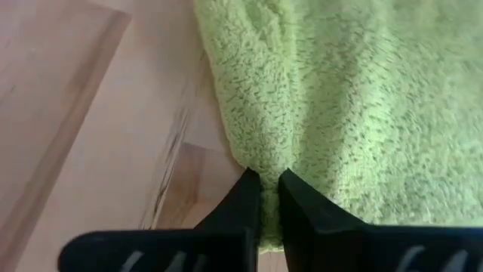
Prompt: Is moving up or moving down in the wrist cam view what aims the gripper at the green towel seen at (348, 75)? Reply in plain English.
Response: Up, toward the green towel.

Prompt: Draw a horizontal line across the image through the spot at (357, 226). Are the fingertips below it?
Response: No.

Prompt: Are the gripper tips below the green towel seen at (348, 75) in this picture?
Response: Yes.

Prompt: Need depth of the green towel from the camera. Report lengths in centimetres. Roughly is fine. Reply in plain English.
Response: 12 cm, roughly.

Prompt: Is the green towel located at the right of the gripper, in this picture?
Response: Yes

